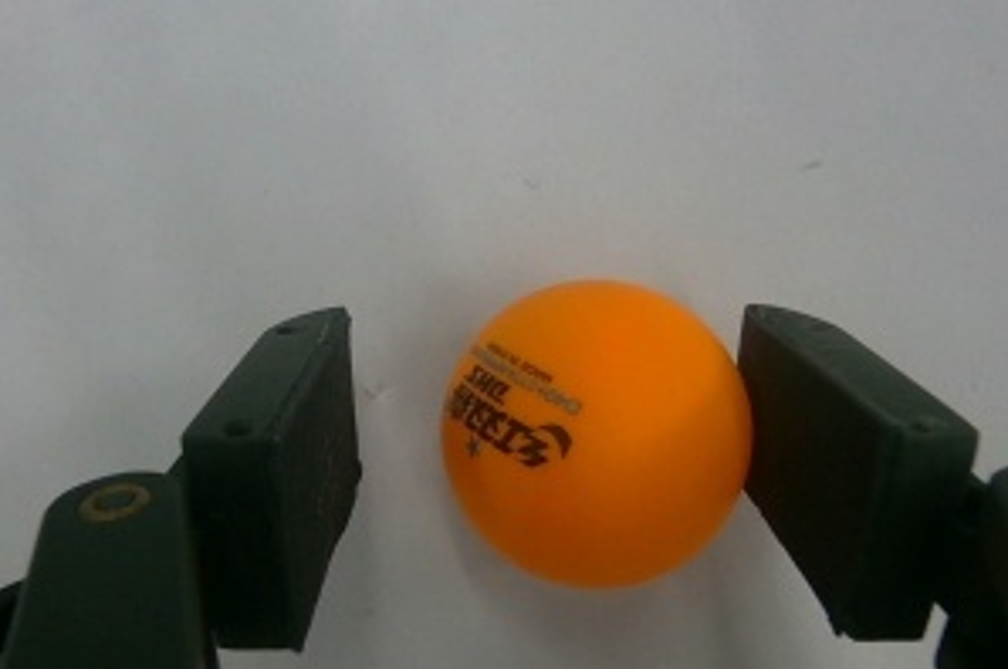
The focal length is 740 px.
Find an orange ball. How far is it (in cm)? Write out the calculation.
Location: (597, 424)
Opposite edges: (444, 434), (749, 434)
Size in the image = 749 - 444 = 305 px
Physical size ~ 3.5 cm
Depth = focal length * physical size / size in the image = 740 * 3.5 / 305 = 8.5 cm
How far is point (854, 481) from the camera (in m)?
0.073
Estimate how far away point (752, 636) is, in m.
0.116
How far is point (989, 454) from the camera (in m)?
0.118
